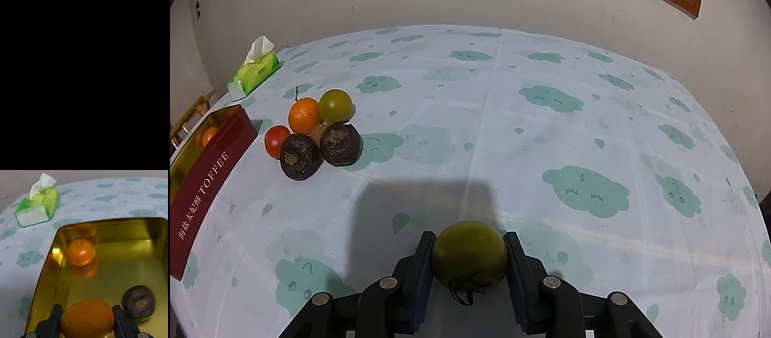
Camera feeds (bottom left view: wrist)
Q1. Let's figure out how wide the tangerine at column 81, row 252 is.
A1. ~1.7 inches

Q2. Can you tell me whether the dark round fruit at column 138, row 305 or the green tissue pack at column 38, row 207 is closer to the camera?
A2. the dark round fruit

Q3. Between the dark round fruit at column 138, row 305 and the green tissue pack at column 38, row 207, what's the distance?
A3. ~12.4 inches

